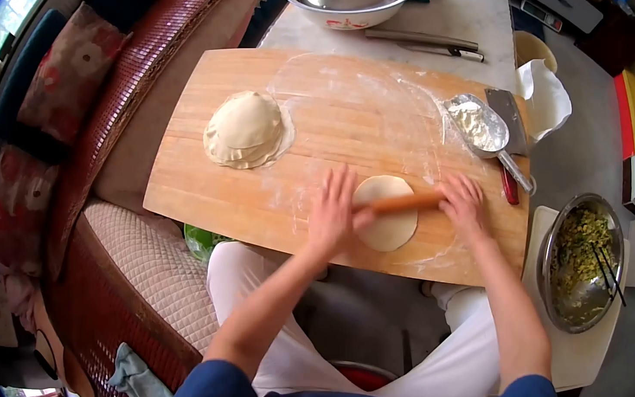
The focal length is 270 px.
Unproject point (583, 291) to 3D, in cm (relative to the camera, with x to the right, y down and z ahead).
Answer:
(68.7, 26.1, 40.2)

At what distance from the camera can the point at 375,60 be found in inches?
23.79

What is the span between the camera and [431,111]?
54.5cm

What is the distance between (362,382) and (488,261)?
34.7cm

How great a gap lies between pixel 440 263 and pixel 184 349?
66.3cm

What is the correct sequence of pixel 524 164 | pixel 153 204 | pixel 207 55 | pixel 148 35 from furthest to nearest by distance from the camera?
pixel 148 35, pixel 207 55, pixel 153 204, pixel 524 164

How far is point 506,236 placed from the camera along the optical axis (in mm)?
462

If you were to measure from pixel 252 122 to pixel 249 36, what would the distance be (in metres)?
0.862

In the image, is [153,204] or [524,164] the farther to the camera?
[153,204]

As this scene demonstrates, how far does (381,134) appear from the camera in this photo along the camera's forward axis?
54.8 centimetres

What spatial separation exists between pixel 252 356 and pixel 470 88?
72.3 centimetres

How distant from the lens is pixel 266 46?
0.680 meters

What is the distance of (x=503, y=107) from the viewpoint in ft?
1.683

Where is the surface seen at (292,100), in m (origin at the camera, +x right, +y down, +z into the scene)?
(-0.065, -0.231, 0.602)

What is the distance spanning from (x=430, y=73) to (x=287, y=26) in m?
0.442

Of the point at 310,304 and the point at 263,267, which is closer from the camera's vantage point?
the point at 263,267

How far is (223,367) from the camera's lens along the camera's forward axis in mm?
270

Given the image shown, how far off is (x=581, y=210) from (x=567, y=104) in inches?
13.21

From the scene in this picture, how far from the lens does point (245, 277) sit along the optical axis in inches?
18.62

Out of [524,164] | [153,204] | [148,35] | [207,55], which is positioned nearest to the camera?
[524,164]

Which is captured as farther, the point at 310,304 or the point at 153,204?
the point at 310,304

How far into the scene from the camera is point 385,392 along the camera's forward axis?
42.6cm

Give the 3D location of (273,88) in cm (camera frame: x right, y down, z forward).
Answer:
(-11.7, -27.0, 61.6)
